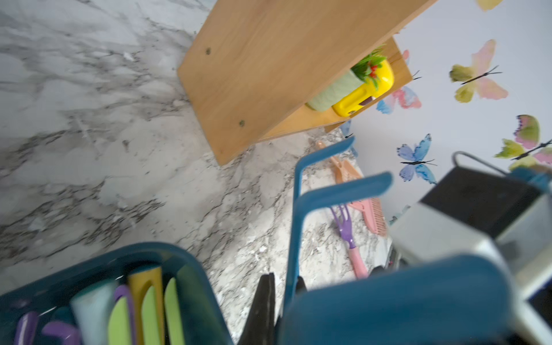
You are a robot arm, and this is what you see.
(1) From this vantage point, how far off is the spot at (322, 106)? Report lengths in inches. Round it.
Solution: 14 inches
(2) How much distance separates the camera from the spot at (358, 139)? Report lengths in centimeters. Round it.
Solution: 65 centimeters
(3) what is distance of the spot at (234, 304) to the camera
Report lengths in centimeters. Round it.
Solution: 24 centimeters
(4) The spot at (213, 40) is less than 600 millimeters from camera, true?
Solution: yes
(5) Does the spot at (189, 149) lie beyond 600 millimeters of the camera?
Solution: no
